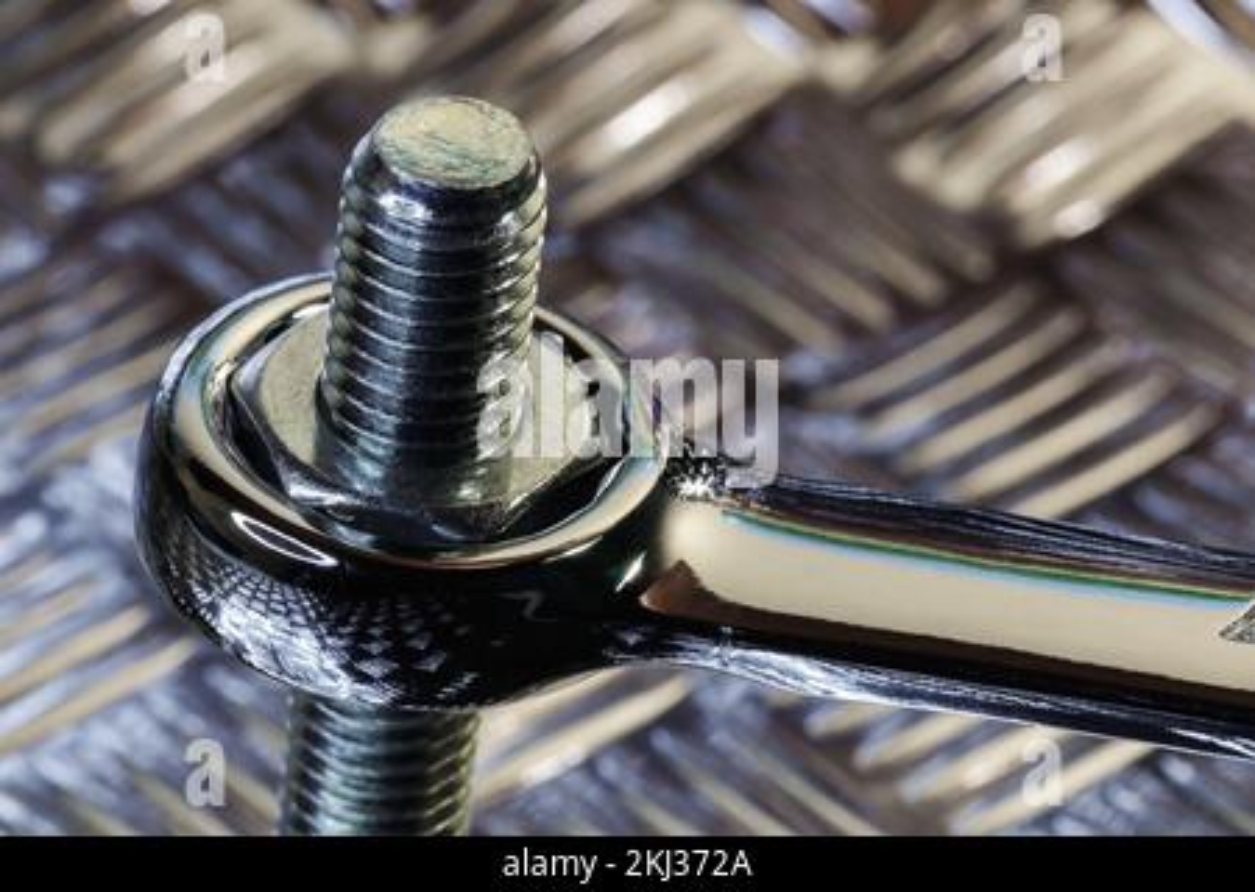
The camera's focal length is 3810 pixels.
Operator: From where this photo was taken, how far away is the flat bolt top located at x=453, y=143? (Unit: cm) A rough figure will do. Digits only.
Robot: 19
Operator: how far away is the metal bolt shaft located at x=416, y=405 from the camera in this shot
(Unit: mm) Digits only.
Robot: 192
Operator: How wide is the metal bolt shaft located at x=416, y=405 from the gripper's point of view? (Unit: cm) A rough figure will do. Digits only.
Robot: 1
